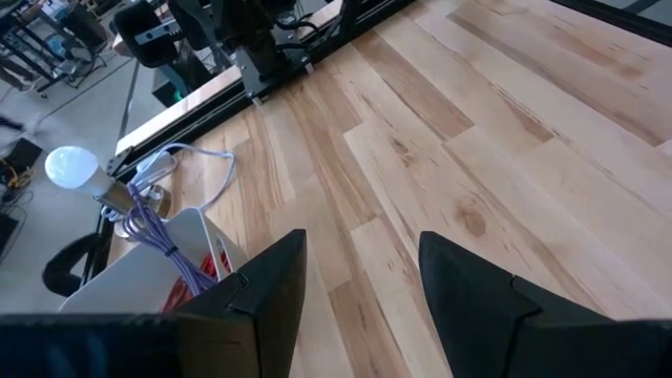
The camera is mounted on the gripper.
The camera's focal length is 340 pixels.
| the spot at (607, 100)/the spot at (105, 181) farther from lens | the spot at (105, 181) |
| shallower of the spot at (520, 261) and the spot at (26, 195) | the spot at (520, 261) |
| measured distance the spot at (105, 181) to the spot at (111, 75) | 4849 millimeters |
